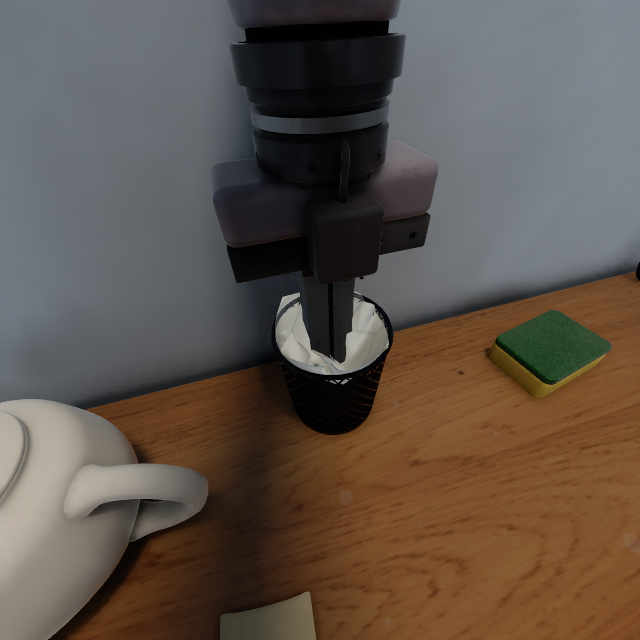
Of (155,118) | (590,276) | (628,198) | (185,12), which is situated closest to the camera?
(185,12)

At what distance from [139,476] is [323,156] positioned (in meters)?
0.184

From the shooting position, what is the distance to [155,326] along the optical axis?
0.913 feet

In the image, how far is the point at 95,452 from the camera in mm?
181

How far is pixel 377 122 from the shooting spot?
0.401 ft

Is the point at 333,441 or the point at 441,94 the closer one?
the point at 441,94

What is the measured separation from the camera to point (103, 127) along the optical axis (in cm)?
17.5

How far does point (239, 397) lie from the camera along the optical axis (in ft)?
1.012

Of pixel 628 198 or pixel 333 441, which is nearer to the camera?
pixel 333 441

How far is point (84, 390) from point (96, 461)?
168 millimetres

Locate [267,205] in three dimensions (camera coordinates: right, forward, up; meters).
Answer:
(-0.024, 0.134, 0.052)

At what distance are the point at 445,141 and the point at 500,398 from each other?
0.791 feet

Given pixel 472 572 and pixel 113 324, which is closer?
pixel 472 572

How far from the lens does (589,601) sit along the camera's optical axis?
0.192 metres

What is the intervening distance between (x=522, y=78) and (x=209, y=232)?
263 millimetres

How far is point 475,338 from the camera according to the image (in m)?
0.353

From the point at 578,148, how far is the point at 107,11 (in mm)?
370

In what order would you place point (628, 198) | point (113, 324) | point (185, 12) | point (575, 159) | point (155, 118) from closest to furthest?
1. point (185, 12)
2. point (155, 118)
3. point (113, 324)
4. point (575, 159)
5. point (628, 198)

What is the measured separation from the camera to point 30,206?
190 mm

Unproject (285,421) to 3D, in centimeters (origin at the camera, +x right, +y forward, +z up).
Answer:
(-3.3, 28.8, -9.8)

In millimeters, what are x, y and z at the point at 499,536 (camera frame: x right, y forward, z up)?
(131, 217, -158)

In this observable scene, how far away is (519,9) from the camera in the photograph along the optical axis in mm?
194

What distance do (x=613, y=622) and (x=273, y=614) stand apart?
0.211 meters
